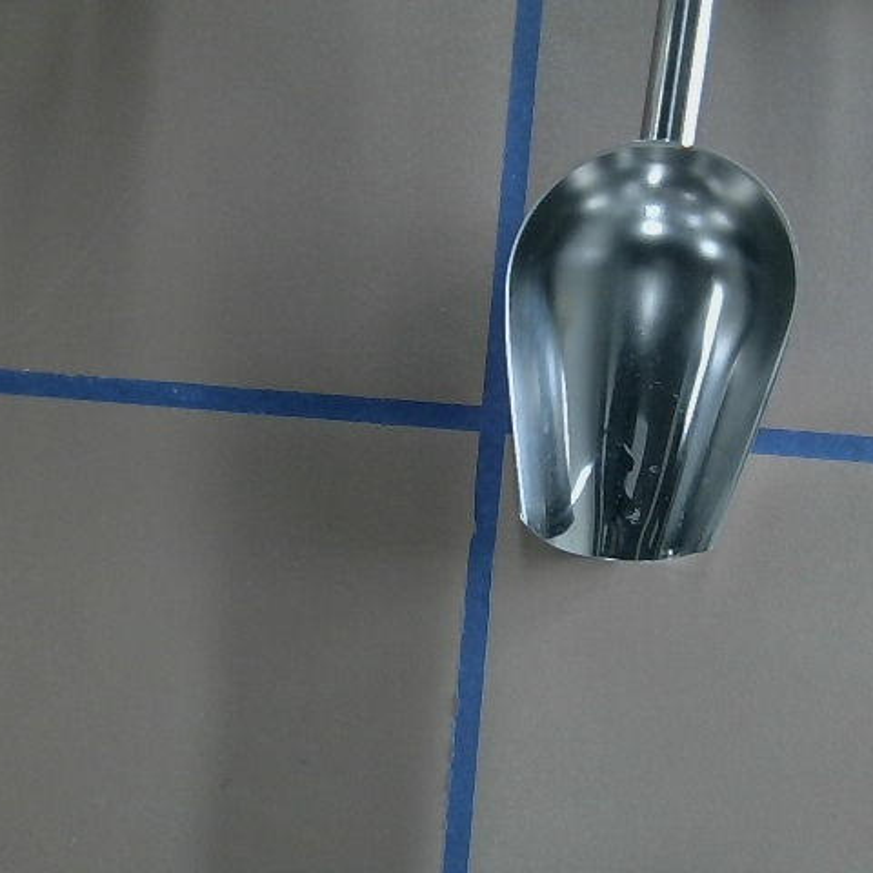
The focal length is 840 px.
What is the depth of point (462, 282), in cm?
32.8
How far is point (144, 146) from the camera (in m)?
0.337
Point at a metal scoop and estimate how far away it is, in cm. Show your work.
Position in the image: (650, 364)
Edge pixels: (508, 275), (795, 285)
Size in pixels = sqrt((795 - 508)^2 + (285 - 275)^2) = 287 px
Physical size: about 9.5 cm
Distance from the camera = focal length * physical size / size in pixels = 840 * 9.5 / 287 = 27.8 cm
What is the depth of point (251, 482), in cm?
33.2
